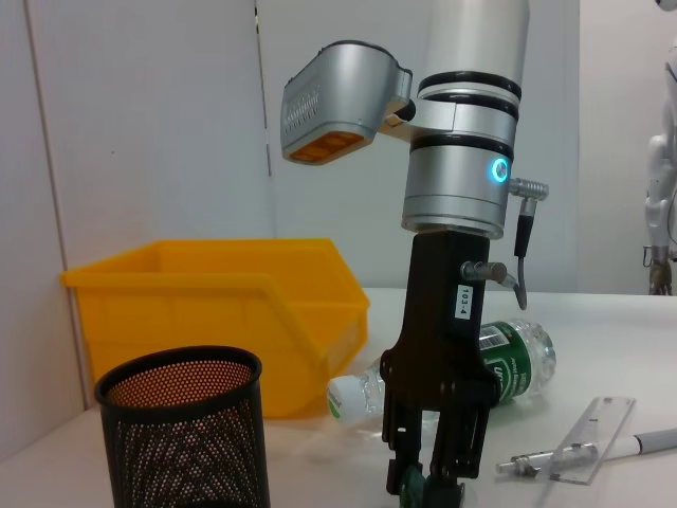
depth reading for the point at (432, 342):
33.3cm
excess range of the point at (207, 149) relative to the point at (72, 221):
20.3cm
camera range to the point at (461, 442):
32.6cm
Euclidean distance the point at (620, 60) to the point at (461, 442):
217.9cm
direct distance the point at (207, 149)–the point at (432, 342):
47.6cm
